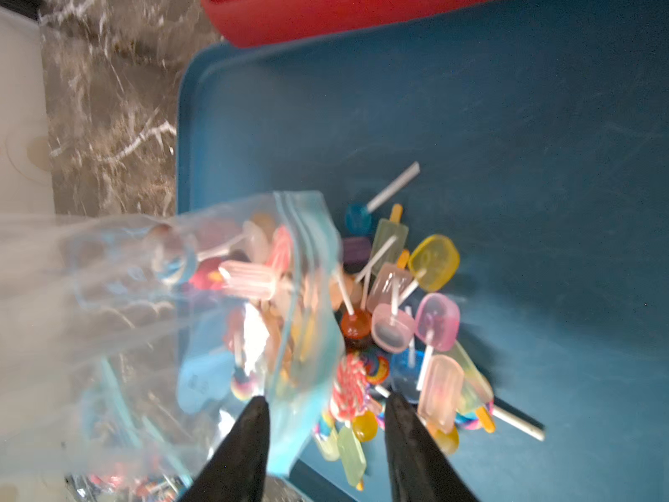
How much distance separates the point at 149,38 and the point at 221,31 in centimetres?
14.9

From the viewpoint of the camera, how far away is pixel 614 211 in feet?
0.33

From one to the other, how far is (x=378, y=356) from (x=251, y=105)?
167 mm

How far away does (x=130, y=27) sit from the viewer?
0.27 metres

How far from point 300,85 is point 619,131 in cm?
14.5

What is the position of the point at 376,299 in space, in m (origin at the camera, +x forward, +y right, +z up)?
(0.133, 0.019, -0.021)

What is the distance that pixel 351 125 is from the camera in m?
0.15

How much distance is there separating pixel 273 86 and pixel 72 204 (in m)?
0.41

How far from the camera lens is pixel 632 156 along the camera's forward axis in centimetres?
9.8

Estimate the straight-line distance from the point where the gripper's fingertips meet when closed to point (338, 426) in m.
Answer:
0.08

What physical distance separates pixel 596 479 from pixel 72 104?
1.903 feet

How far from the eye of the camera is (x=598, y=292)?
4.15 inches

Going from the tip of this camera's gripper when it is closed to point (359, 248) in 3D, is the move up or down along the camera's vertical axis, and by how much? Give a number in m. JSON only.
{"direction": "up", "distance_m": 0.051}

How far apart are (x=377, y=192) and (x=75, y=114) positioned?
0.45 metres

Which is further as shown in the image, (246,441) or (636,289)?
(636,289)

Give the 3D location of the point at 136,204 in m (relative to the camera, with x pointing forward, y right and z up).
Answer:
(0.294, -0.212, 0.047)

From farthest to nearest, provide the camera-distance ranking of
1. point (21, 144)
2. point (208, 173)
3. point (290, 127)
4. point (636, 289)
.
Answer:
point (21, 144), point (208, 173), point (290, 127), point (636, 289)

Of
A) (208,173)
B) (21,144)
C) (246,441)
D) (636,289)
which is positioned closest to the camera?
(246,441)

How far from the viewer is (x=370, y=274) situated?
0.454ft

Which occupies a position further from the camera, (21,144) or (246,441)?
(21,144)

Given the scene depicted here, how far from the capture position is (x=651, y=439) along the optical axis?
102 mm

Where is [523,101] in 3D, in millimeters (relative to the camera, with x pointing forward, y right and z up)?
(112, 74, 54)

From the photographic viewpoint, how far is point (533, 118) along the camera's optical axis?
0.11 m

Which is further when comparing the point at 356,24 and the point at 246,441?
the point at 356,24

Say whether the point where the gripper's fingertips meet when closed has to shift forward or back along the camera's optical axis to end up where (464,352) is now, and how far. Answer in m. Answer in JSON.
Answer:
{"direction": "forward", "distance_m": 0.028}

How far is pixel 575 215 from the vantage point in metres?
0.11

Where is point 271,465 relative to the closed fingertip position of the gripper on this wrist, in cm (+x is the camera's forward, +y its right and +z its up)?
(1.5, -2.3, -2.9)
